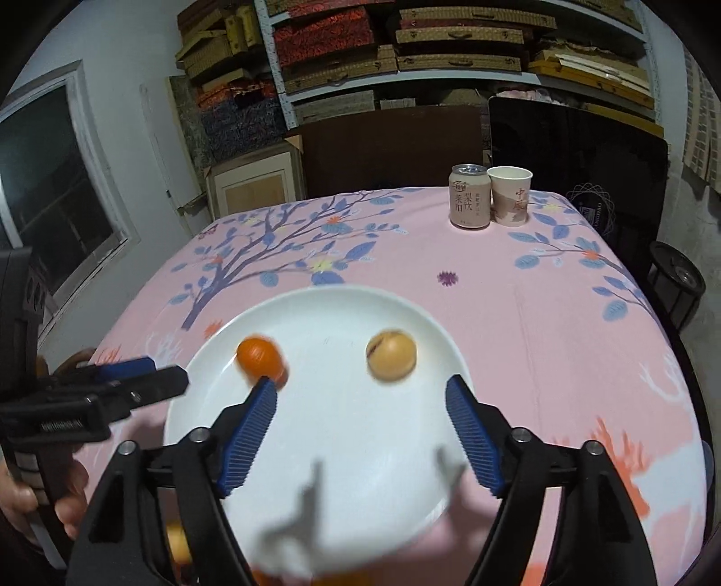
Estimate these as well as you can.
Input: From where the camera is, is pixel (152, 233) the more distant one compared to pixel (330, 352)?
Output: Yes.
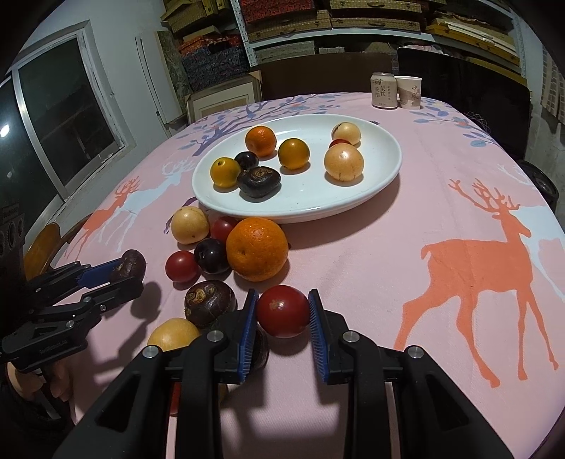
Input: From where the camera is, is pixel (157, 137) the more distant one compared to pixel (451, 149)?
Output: Yes.
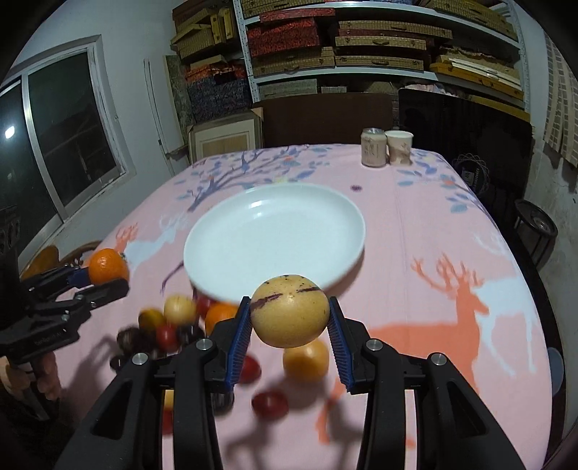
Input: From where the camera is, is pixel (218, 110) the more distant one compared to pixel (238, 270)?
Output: Yes.
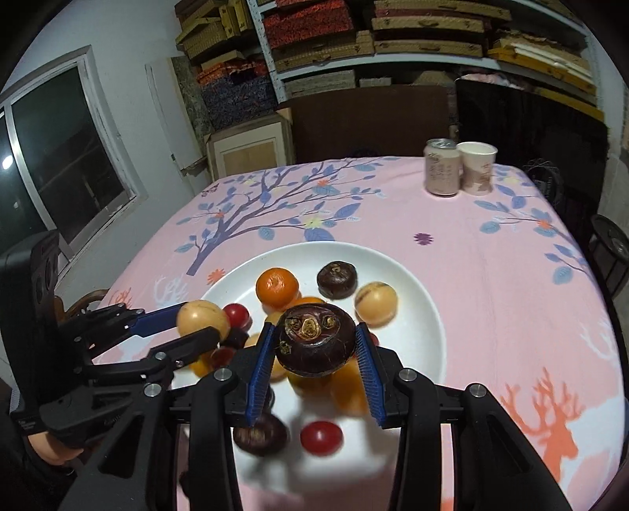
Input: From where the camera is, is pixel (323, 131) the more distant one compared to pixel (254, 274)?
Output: Yes.
